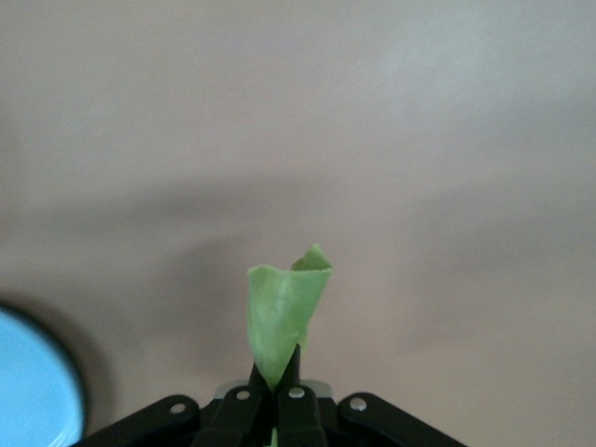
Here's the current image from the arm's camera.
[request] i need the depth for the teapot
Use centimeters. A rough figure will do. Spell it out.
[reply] not in view
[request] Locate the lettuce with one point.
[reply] (283, 315)
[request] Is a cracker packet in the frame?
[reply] no
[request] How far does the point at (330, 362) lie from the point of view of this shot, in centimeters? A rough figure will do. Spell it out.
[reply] thirty-two centimetres
